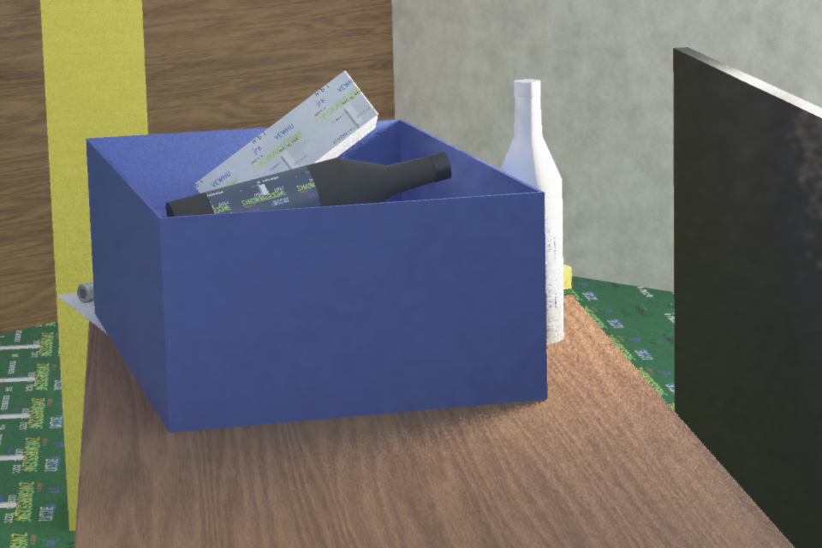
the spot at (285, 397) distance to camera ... 8.2 ft.
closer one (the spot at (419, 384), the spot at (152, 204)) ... The spot at (419, 384).
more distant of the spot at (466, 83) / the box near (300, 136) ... The spot at (466, 83).
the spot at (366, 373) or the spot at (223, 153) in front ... The spot at (366, 373).
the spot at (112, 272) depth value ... 9.3 ft.
